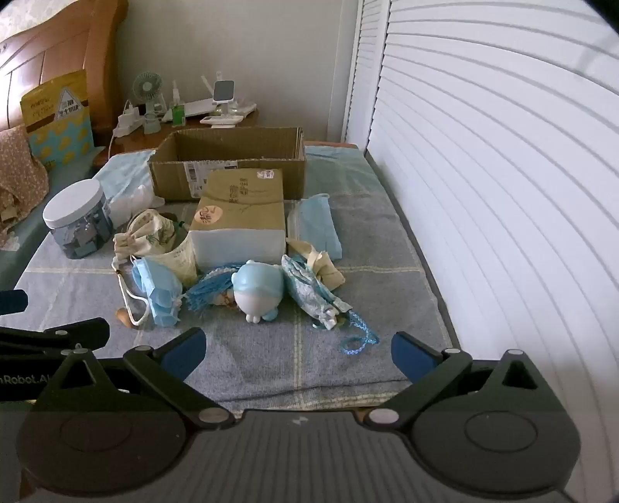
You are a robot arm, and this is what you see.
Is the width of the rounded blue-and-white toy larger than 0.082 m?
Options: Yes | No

No

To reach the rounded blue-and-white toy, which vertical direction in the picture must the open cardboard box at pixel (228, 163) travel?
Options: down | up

down

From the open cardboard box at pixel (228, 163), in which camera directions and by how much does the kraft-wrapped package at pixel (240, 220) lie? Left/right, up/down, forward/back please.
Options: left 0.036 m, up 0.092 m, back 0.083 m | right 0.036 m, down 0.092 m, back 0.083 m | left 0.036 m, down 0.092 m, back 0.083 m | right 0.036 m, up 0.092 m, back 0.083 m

right 0.036 m, down 0.092 m, back 0.083 m

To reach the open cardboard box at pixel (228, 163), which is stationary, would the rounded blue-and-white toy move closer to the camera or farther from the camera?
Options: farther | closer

farther

